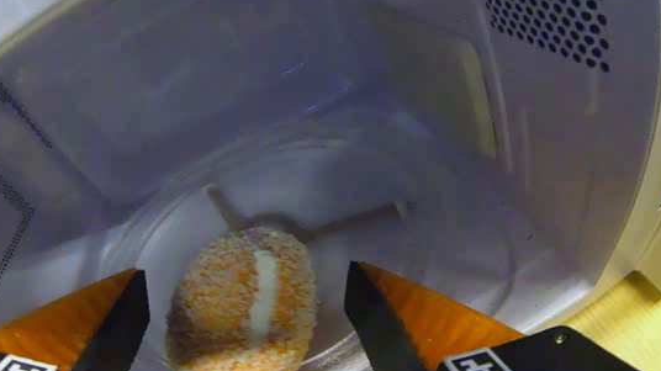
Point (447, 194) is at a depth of 21 cm.
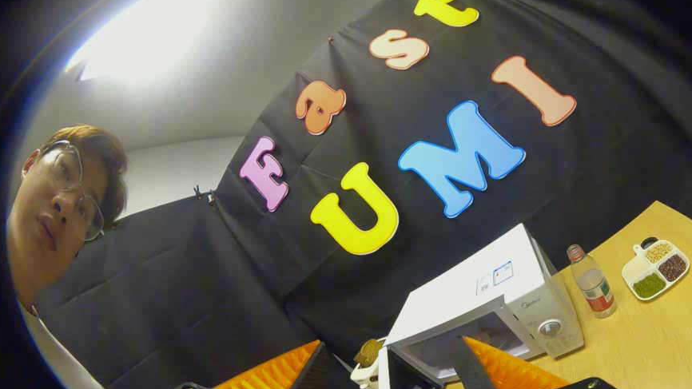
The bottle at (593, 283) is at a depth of 27 cm.
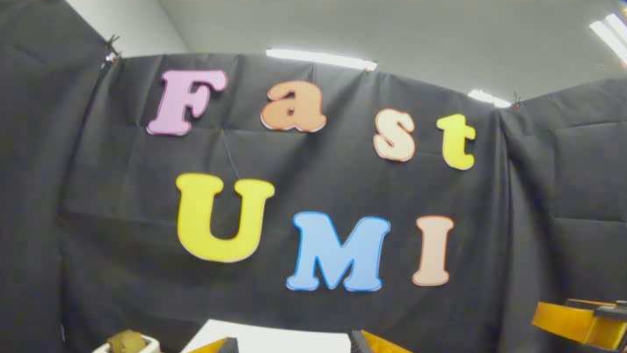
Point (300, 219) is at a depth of 100 cm.
